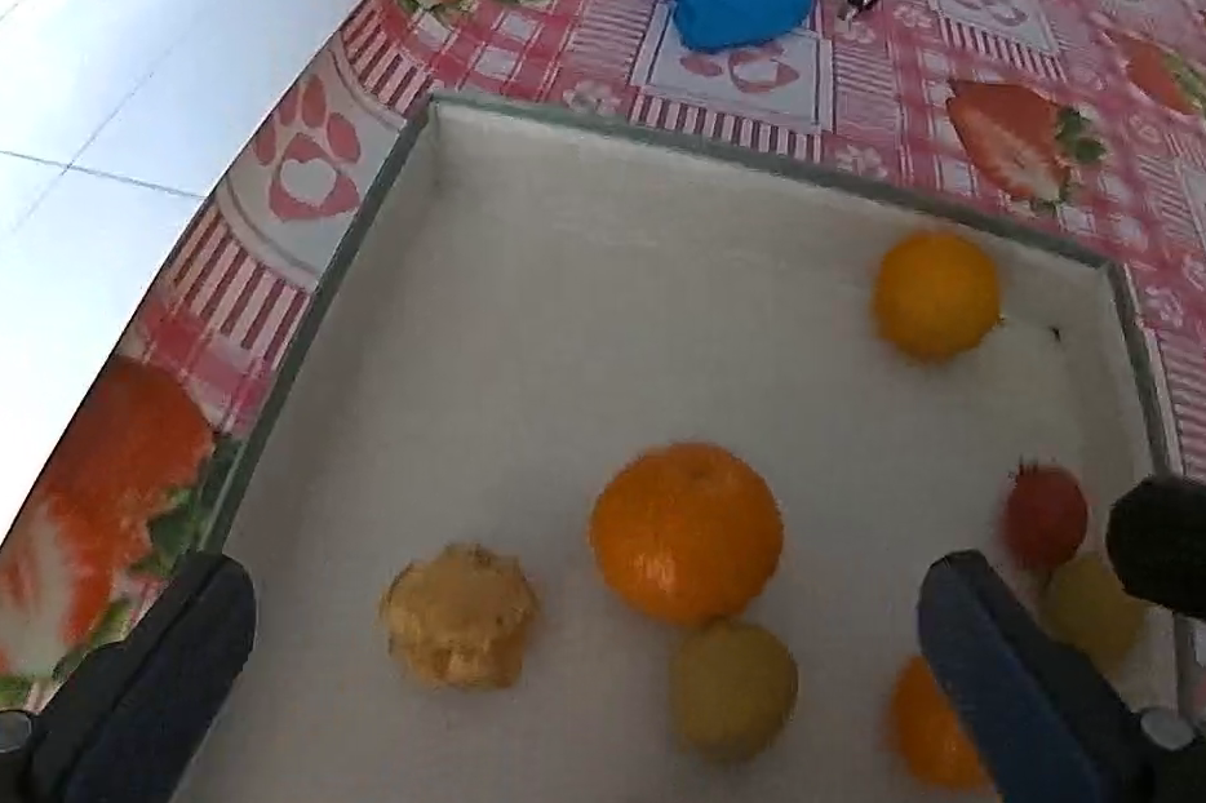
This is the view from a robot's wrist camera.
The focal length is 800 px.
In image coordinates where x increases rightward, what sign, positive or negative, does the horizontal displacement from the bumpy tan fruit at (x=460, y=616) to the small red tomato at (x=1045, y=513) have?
positive
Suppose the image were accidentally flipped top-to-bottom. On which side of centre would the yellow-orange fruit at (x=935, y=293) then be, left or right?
right
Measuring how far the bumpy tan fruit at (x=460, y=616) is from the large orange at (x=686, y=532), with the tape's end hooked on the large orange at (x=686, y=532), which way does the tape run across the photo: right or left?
left
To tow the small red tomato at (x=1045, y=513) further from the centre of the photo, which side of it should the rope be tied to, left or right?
right
